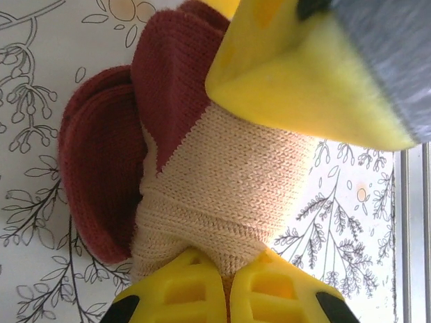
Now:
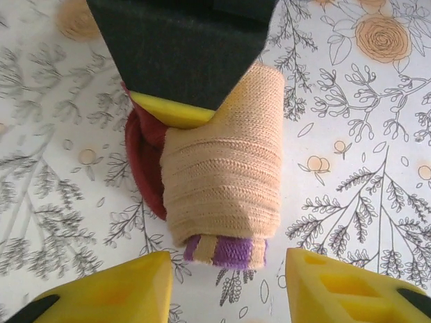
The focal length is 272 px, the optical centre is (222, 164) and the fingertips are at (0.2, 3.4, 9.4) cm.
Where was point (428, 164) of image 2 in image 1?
[364, 187]
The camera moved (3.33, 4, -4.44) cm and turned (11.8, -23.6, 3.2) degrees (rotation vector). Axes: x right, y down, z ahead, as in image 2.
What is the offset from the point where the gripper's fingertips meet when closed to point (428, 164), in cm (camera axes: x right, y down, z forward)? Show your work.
Same point in image 1: (364, 187)
Lens distortion: small
Without the rotation = (364, 187) rotated by (-11.8, 23.6, -3.2) degrees = (578, 253)
Parallax in x = 578 - 428 = 150 px
Pixels from centre = 578 - 222 = 356 px
Depth = (focal length × move right - pixels from centre × move ahead) / parallax = (272 × 3.33 - 356 × (-4.44)) / 150 = (905.76 - (-1580.64)) / 150 = 2486.4 / 150 = 16.6 cm
Right of the camera ≈ 12.8 cm
Down from the camera ≈ 0.0 cm
Offset = (right, down, depth) - fingertips = (12.8, 0.0, 16.6) - (0.2, 3.4, 9.4) = (12.6, -3.4, 7.2) cm
Is that point where the fingertips would close? no
